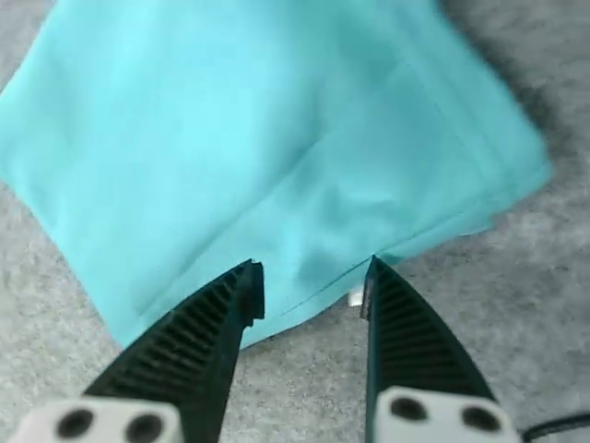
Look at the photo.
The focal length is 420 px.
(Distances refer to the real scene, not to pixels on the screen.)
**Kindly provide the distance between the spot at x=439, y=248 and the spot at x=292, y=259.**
around 2.1 inches

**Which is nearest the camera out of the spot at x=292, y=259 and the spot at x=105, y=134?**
the spot at x=292, y=259

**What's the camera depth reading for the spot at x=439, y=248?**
around 5.8 inches

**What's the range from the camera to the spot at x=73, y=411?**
around 3.0 inches

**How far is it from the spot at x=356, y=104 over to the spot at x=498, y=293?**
around 3.2 inches

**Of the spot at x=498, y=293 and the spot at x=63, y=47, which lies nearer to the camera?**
the spot at x=498, y=293

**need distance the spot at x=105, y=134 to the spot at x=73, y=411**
around 5.6 inches

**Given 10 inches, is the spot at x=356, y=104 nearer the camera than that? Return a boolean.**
true

